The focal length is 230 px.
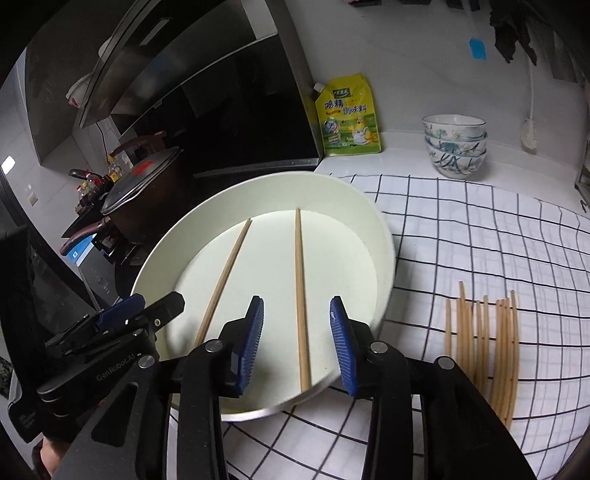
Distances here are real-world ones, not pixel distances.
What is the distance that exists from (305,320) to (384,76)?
0.454 meters

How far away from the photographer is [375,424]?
0.153 feet

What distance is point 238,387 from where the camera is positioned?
0.215 feet

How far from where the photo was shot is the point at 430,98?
30.7 centimetres

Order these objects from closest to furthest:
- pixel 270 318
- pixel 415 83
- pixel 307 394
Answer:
pixel 307 394 < pixel 270 318 < pixel 415 83

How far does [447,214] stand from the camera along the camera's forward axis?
258mm

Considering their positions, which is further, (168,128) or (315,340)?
(168,128)

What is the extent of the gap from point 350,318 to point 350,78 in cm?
44.4

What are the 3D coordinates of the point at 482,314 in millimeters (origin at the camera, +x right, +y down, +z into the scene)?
(186, 62, 164)

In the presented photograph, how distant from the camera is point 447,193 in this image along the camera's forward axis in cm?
27.2

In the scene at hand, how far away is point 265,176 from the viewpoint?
0.296 metres

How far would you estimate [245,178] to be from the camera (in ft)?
1.750

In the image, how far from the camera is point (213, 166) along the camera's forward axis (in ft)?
2.000

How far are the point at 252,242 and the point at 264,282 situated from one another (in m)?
0.075

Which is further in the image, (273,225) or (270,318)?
(273,225)

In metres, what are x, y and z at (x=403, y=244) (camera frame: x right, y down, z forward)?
(0.130, -0.009, 0.254)

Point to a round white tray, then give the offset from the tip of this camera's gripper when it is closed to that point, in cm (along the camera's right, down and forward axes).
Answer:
(383, 236), offset (6.9, -4.9, 4.4)

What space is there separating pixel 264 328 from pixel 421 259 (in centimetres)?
18.7
